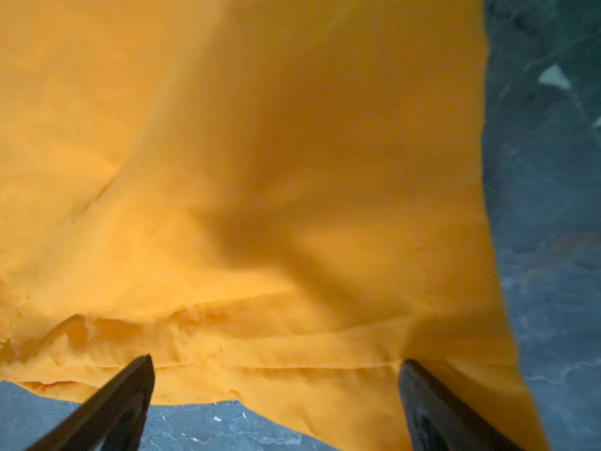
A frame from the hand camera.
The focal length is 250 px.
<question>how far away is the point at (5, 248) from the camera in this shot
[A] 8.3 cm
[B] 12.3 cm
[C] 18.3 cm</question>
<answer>[C]</answer>
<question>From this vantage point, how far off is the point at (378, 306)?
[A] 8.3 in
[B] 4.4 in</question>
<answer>[B]</answer>
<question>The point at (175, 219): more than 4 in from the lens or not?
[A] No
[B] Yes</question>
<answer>[B]</answer>
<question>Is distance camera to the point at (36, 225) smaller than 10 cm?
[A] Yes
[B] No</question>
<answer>[B]</answer>
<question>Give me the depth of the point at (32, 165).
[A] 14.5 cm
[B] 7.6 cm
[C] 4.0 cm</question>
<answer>[A]</answer>
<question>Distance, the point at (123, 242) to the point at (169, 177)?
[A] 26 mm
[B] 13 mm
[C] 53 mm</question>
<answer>[C]</answer>
